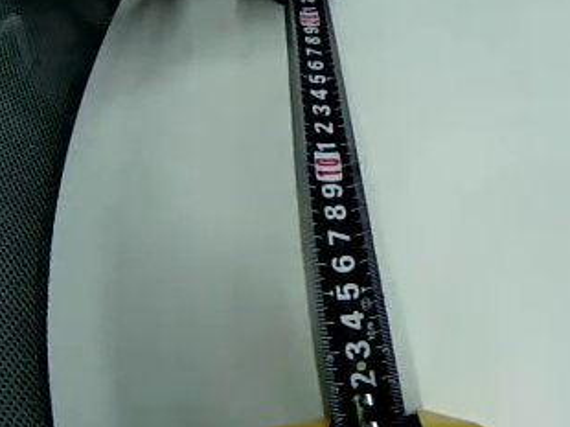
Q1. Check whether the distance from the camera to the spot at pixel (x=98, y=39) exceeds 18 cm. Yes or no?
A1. yes

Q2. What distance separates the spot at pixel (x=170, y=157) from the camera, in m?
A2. Maybe 0.187 m.

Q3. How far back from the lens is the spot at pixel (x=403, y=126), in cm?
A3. Looks like 16.2 cm.

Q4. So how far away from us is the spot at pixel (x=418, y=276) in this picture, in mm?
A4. About 134 mm.

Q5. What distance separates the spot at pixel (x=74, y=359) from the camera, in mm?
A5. 157 mm from the camera.

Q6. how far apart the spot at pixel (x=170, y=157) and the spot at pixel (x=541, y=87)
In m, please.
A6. They're about 0.186 m apart.

